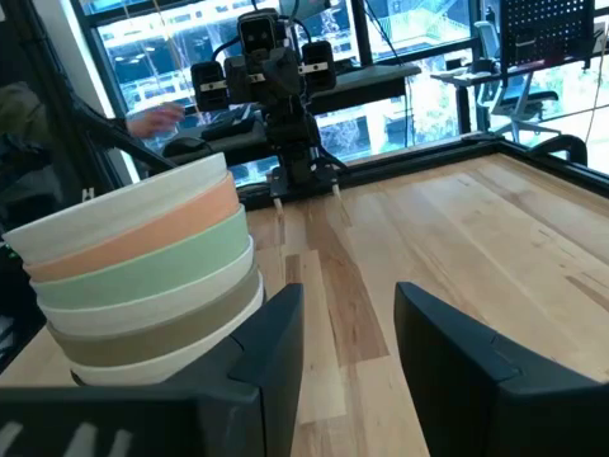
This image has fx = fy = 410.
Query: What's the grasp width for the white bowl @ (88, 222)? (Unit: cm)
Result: Somewhere near 2.2 centimeters.
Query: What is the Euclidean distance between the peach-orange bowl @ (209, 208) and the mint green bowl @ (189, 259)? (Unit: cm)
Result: approx 3.4 centimeters
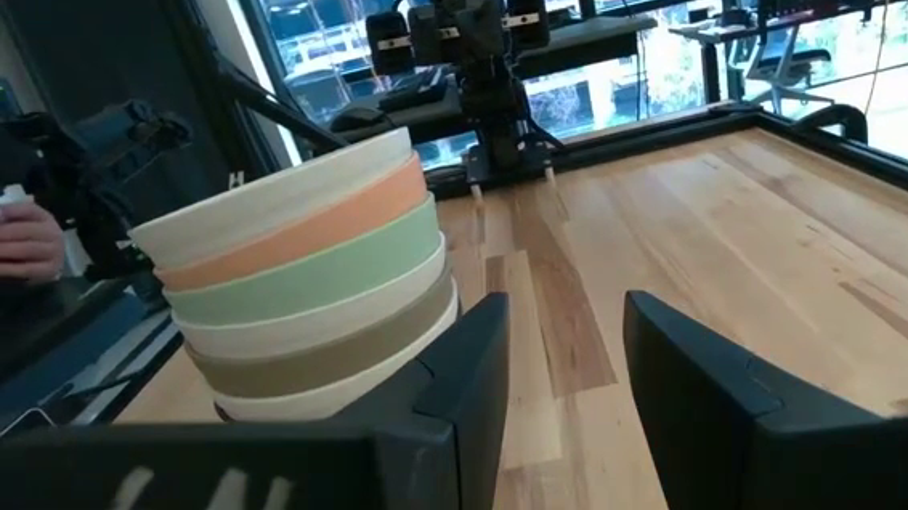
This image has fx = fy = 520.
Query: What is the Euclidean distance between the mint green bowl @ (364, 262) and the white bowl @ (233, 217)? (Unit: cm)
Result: approx 5.9 centimeters
